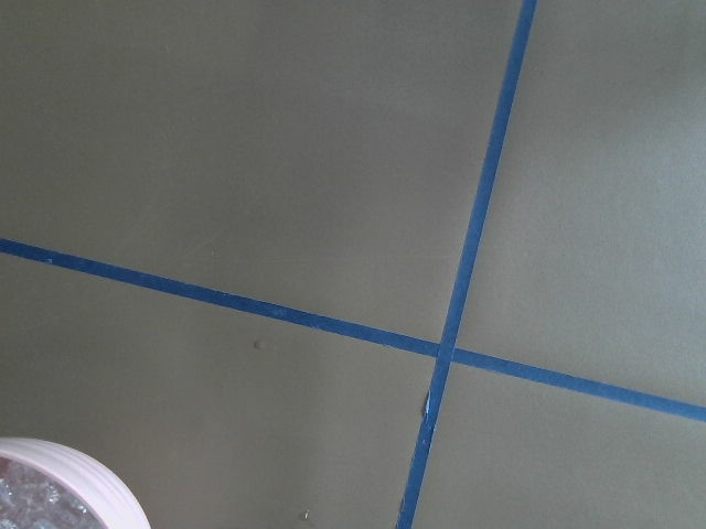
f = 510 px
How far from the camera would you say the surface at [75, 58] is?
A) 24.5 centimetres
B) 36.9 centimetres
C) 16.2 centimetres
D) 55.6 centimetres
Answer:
B
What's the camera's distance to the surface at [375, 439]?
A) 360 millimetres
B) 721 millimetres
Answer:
A
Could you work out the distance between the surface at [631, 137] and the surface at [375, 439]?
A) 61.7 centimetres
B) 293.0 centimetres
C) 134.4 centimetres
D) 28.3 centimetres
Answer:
D
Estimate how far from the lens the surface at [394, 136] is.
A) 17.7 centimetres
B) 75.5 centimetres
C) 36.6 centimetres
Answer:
C
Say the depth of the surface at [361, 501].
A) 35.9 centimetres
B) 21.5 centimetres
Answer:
A
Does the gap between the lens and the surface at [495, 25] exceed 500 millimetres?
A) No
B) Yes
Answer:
A
